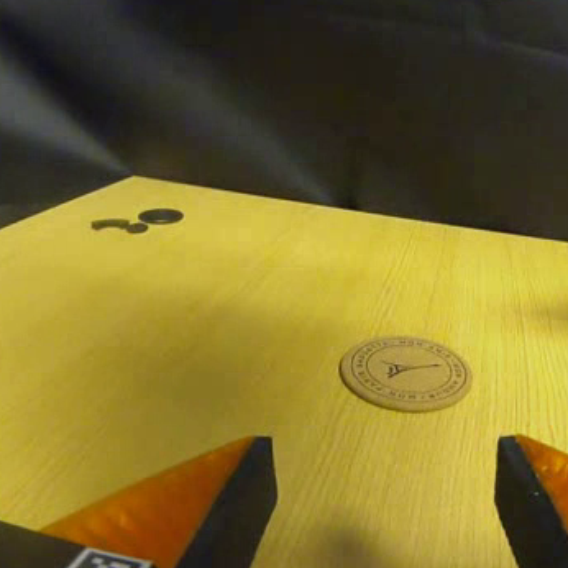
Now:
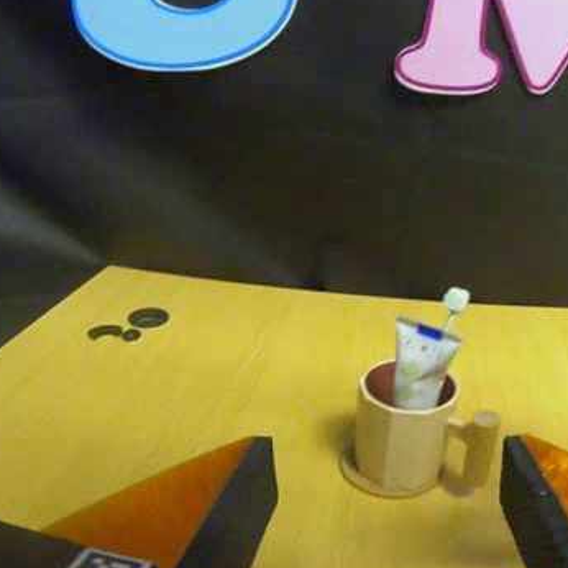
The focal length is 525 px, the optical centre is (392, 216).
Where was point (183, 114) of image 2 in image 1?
[223, 3]
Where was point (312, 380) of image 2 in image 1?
[326, 280]
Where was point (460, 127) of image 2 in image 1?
[511, 19]
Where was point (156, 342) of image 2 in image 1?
[162, 236]
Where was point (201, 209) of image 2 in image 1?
[233, 109]
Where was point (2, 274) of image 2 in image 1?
[17, 170]
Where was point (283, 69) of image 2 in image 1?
out of view
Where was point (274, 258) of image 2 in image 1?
[306, 168]
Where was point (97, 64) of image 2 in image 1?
out of view
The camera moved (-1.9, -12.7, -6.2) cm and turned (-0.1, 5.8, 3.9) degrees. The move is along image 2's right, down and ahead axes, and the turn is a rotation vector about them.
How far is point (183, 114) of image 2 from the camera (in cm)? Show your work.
Same point in image 1: (223, 3)
Lens distortion: too large to triangulate
Estimated depth ≈ 57.9 cm
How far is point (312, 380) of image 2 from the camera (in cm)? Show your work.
Same point in image 1: (326, 280)
Lens distortion: too large to triangulate
Estimated depth ≈ 53.4 cm
